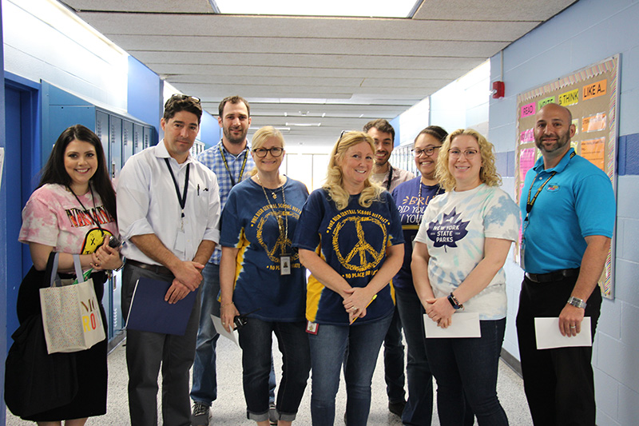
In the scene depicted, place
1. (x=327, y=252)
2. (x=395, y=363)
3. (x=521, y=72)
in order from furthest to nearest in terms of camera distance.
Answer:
(x=521, y=72) → (x=395, y=363) → (x=327, y=252)

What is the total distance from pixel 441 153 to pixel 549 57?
57.5 inches

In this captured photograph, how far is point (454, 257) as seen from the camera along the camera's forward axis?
1693mm

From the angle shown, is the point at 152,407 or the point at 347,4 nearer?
the point at 152,407

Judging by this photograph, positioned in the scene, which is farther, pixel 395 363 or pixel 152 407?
pixel 395 363

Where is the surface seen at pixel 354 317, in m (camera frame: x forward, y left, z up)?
(1.68, -0.14, -0.41)

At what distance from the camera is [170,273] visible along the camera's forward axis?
1.82 meters

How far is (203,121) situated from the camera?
7102 millimetres

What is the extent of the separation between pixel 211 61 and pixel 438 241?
289 centimetres

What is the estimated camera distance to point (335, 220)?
1.70 metres

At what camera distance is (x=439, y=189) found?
2.08 metres

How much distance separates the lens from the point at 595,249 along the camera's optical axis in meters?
1.61

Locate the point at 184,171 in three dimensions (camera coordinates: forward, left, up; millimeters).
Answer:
(1908, 605, 187)

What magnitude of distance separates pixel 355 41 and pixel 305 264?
207cm

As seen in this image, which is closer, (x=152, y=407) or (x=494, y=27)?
(x=152, y=407)

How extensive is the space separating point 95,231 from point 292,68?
2.67 metres

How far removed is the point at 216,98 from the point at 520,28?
381 cm

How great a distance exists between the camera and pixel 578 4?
2410 millimetres

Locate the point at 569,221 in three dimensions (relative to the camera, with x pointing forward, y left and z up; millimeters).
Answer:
(1723, -1013, -36)

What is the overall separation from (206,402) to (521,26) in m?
3.05

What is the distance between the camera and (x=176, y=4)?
2488 mm

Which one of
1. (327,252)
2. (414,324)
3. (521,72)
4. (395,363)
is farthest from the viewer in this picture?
(521,72)

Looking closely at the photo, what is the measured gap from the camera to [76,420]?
193 cm
